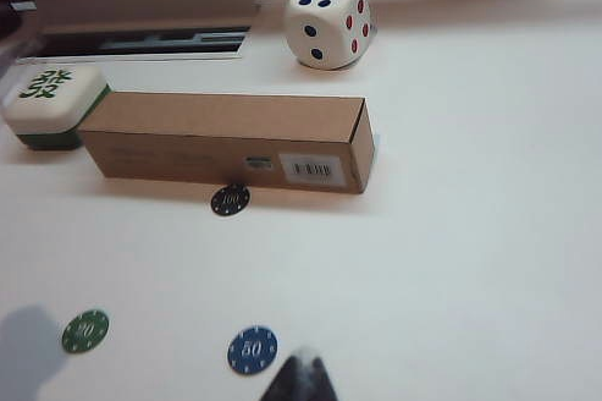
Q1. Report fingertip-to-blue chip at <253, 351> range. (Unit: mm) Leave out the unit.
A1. 362

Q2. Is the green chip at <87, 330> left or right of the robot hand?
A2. left

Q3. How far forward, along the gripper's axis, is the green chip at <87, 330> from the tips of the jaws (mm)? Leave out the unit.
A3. 249

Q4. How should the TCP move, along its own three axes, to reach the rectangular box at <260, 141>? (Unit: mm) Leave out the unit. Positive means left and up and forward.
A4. [+87, -185, +374]

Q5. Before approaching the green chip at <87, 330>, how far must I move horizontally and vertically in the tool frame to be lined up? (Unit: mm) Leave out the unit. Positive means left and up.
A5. [+221, -297]

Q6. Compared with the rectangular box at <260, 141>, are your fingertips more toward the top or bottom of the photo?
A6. bottom

